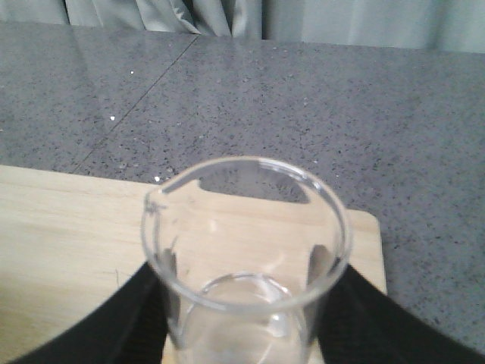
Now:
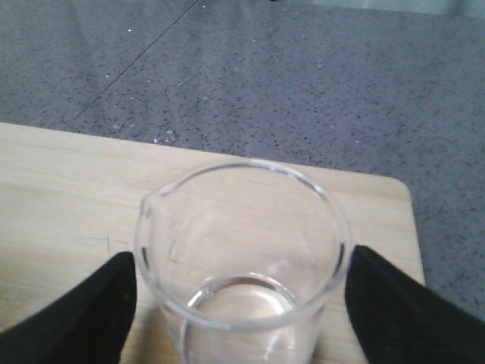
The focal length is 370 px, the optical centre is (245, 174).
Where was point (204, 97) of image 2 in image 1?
[201, 136]
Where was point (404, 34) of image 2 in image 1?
[383, 70]
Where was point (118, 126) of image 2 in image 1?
[123, 166]
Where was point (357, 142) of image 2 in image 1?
[337, 176]
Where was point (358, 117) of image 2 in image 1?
[339, 152]
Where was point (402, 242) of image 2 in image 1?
[370, 270]
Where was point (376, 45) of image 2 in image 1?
[357, 81]
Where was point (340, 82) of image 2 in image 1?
[324, 118]
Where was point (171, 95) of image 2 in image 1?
[171, 135]
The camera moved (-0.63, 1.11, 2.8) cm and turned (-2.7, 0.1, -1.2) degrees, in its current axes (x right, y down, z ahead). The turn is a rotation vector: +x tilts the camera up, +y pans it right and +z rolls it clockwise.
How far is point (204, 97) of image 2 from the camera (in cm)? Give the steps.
In image 1: (201, 136)
Lens distortion: small
Corrected for the turn = (201, 136) rotated by (2.7, -0.1, 1.2) degrees = (201, 117)
Disparity in y = 117 - 97 = 20 px
Pixels from centre = 117 - 174 = -57 px
Depth = (focal length * move down - pixels from centre * move ahead) / disparity = (370 * 1.11 - (-57) * 2.8) / 20 = (410.7 - (-159.6)) / 20 = 570.3 / 20 = 28.5 cm
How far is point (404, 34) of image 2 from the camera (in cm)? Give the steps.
In image 1: (383, 70)
Lens distortion: small
Corrected for the turn = (383, 70) rotated by (2.7, -0.1, 1.2) degrees = (387, 54)
Disparity in y = 54 - 34 = 20 px
Pixels from centre = 54 - 174 = -120 px
Depth = (focal length * move down - pixels from centre * move ahead) / disparity = (370 * 1.11 - (-120) * 2.8) / 20 = (410.7 - (-336)) / 20 = 746.7 / 20 = 37.3 cm
